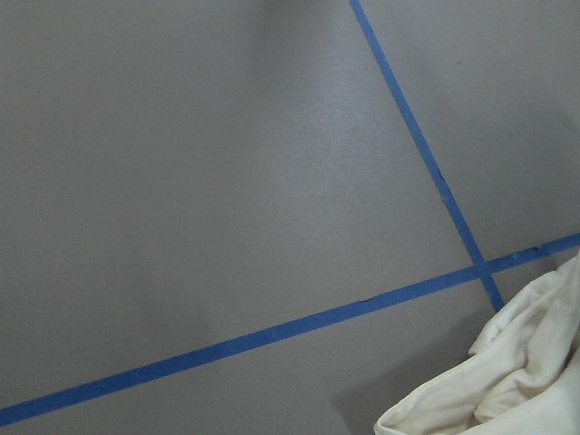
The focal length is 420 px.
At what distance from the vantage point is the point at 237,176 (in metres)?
0.325

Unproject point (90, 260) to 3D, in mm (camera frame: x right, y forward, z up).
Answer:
(-137, 289, -28)

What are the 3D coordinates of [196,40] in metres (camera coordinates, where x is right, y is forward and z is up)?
(-0.082, 0.367, 0.156)

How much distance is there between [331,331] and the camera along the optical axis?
29.2 centimetres

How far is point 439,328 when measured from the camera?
302mm

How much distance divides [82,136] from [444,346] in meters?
0.309

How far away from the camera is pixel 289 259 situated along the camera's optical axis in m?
0.306

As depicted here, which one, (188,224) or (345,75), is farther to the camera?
(345,75)

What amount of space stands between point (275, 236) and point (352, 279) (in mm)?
64

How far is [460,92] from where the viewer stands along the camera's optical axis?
0.381 metres

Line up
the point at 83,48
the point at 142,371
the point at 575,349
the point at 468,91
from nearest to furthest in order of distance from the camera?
the point at 142,371 < the point at 575,349 < the point at 83,48 < the point at 468,91

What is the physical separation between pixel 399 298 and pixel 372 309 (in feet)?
0.074

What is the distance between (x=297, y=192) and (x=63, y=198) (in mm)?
170

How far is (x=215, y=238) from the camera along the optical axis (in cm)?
30.5

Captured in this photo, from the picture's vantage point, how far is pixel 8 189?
0.300 m

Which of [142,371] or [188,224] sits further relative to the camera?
[188,224]

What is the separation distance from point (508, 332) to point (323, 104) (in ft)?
0.735

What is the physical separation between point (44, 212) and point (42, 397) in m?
0.123

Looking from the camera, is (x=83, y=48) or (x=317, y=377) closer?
(x=317, y=377)

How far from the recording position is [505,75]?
395 millimetres

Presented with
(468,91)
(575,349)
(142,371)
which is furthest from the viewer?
(468,91)

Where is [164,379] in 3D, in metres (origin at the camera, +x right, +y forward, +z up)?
(-0.080, 0.268, -0.101)

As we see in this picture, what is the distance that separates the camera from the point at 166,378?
26.8 cm
